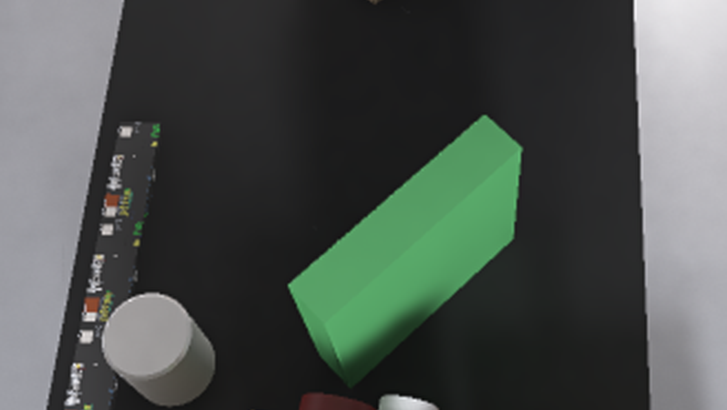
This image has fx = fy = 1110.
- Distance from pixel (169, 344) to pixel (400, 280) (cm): 9.9 centimetres
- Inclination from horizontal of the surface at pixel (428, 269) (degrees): 90°
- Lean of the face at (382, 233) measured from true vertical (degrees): 90°
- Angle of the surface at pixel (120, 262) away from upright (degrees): 90°
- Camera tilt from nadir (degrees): 24°
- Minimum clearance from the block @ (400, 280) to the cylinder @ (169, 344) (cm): 4.7 centimetres
